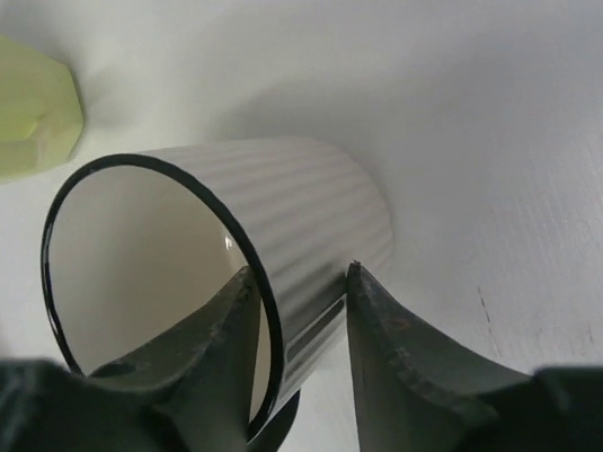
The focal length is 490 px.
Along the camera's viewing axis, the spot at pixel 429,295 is 20 cm out.
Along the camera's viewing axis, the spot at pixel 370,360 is 9 cm out.
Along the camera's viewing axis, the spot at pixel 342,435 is 23 cm out.
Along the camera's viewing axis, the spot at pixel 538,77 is 16 cm out.
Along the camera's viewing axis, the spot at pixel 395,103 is 19 cm out.
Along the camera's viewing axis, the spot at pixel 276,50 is 21 cm out.
